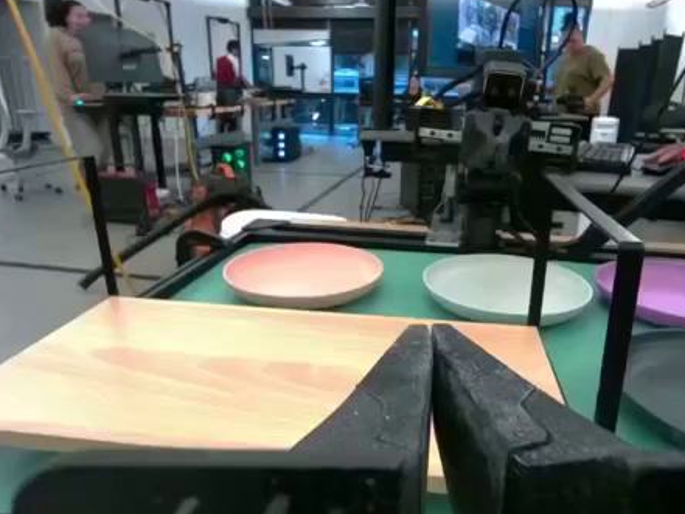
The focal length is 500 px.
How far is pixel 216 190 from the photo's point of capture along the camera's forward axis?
257.3 centimetres

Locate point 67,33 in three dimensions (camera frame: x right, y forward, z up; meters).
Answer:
(-1.783, 3.452, 1.460)

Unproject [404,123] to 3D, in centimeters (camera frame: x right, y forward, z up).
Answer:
(14.0, 111.2, 29.6)

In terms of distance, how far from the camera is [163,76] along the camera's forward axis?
3.70m

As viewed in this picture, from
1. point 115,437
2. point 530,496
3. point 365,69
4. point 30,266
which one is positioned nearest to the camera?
point 530,496

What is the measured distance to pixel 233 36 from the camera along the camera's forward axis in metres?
4.46

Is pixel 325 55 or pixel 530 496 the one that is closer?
pixel 530 496

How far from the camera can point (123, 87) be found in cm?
362.9

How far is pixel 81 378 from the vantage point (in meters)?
0.36

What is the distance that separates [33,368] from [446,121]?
0.46 meters

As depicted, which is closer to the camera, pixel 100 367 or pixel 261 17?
pixel 100 367

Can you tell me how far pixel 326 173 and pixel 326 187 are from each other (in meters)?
0.43

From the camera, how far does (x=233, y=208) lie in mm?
2539

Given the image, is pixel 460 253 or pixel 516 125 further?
pixel 460 253

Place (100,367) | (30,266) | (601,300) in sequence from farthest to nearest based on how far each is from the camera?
(30,266) > (601,300) > (100,367)

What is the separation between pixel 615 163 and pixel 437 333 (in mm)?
1074

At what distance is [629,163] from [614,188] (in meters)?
0.15

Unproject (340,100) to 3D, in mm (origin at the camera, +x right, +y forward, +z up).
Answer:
(-3, 4513, 1395)

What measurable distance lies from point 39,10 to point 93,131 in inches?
39.33

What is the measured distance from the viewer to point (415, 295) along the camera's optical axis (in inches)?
22.76

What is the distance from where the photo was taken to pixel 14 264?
9.381ft

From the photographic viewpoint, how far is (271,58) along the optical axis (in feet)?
14.81

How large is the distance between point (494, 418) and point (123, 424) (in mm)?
299
